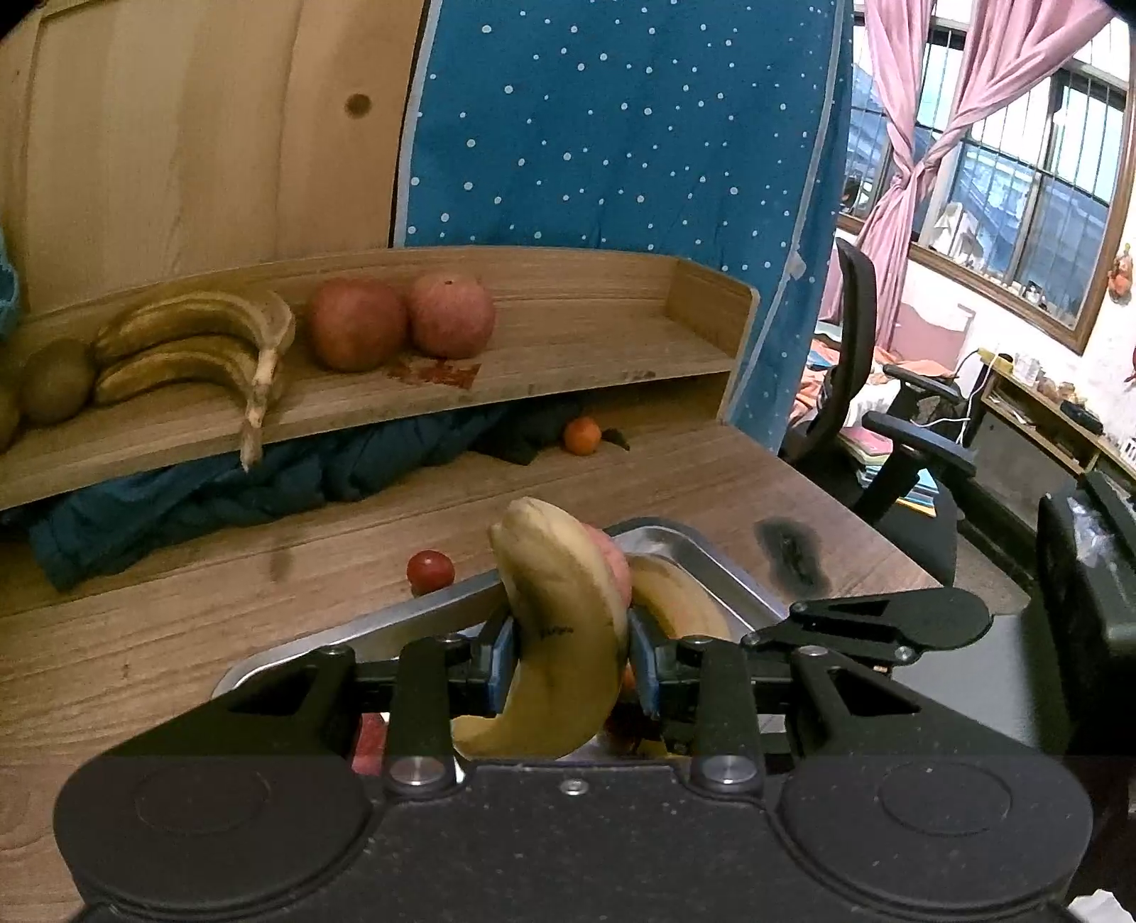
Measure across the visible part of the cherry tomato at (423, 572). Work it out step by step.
True span ≈ 2.6 cm
Edge pixels: (407, 578), (453, 563)
Span in pixels = sqrt((453 - 407)^2 + (578 - 563)^2) = 48 px
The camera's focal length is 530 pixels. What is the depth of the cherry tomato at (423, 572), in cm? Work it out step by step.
Distance = focal length * true span / span in pixels = 530 * 2.6 / 48 = 28.7 cm
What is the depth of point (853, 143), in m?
2.026
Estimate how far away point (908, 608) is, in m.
0.173
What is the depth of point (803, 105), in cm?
40.8
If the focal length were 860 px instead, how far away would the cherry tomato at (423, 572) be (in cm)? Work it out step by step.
Distance = focal length * true span / span in pixels = 860 * 2.6 / 48 = 46.6 cm
